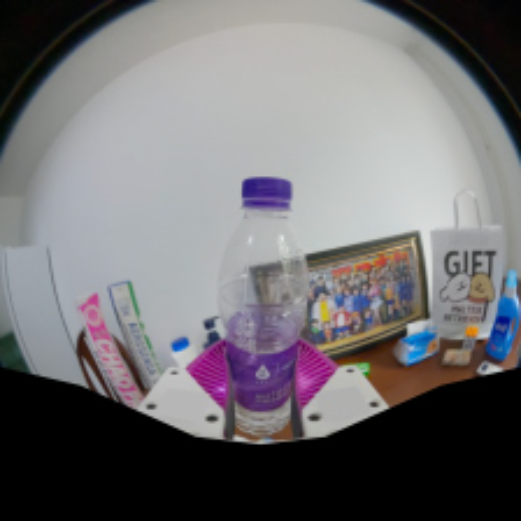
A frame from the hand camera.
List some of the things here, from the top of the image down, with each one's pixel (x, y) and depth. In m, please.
- framed group photo: [361, 296], 0.574 m
- white green long box: [124, 301], 0.379 m
- white bottle blue cap: [182, 343], 0.477 m
- blue tissue pack: [417, 347], 0.384 m

